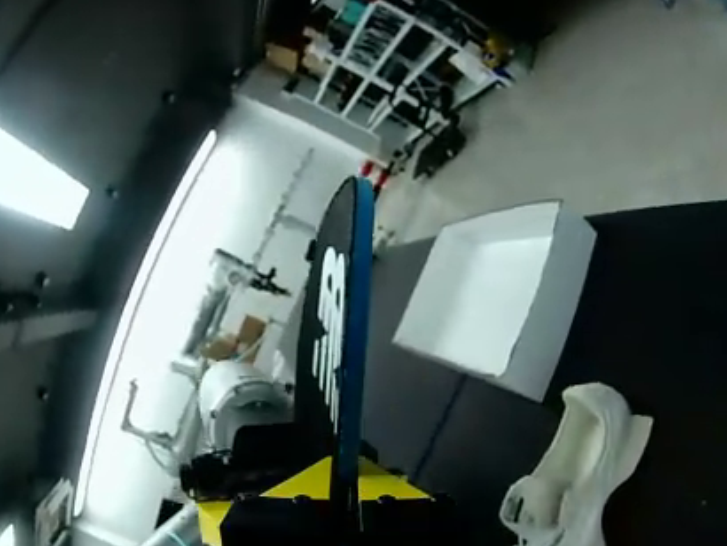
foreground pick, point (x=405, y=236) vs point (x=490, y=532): Point (x=490, y=532).
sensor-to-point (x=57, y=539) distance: 3.03m.
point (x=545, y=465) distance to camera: 0.33m.
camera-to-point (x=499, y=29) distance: 2.67m.
